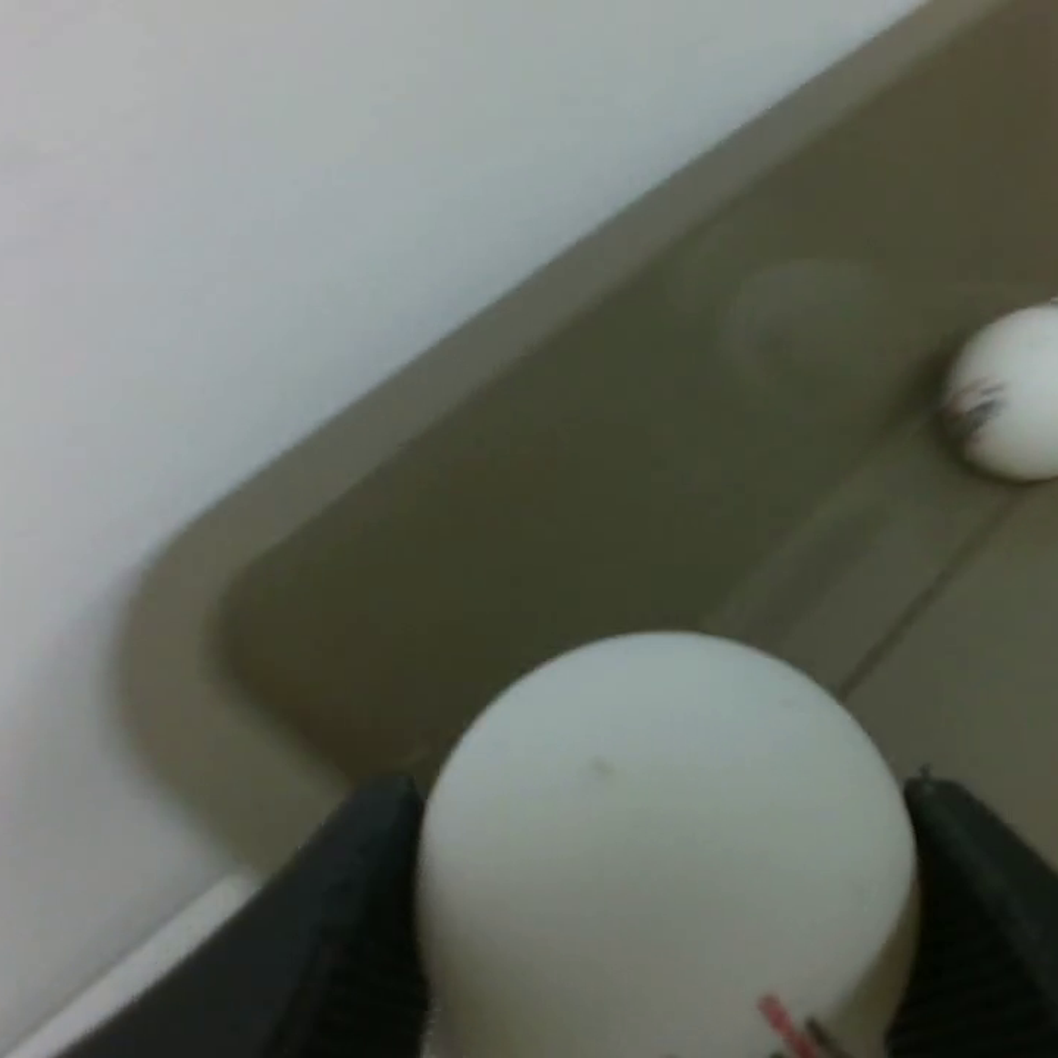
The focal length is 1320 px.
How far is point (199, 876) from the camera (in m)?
0.27
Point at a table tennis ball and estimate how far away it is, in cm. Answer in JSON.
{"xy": [669, 842], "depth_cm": 9.7}
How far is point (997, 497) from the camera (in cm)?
32.6
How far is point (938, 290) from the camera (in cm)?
31.3
